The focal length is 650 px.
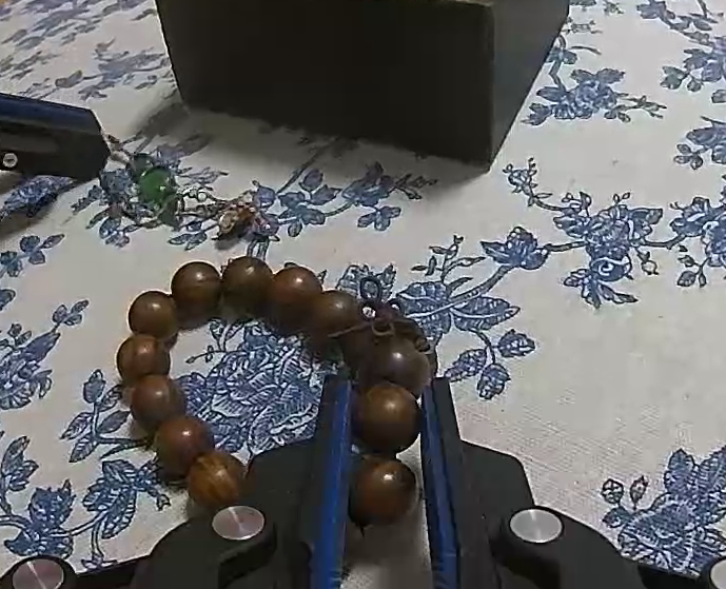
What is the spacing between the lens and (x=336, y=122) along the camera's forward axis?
21.6cm

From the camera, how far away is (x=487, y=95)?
0.593ft

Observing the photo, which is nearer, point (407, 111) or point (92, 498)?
point (92, 498)

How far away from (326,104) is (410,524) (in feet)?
0.461

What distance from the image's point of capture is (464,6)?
0.161 metres

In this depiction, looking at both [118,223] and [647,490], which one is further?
[118,223]

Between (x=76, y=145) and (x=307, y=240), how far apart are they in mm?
95

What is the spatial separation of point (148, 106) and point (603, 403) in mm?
208

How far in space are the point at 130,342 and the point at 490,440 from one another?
0.088m

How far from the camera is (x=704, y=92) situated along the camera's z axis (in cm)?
22.4

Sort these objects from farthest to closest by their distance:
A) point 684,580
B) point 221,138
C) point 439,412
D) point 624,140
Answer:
point 221,138
point 624,140
point 439,412
point 684,580

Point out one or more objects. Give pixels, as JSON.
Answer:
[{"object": "brown wooden bead bracelet", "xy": [273, 358]}]

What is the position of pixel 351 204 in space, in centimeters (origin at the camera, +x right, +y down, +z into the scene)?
(-0.4, -2.7, 19.8)

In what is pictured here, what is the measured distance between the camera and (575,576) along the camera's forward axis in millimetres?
69

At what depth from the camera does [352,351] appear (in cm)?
14.8

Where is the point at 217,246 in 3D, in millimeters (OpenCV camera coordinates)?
(-44, -14, 191)

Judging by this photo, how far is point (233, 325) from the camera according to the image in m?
0.171

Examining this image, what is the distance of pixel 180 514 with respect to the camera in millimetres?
135
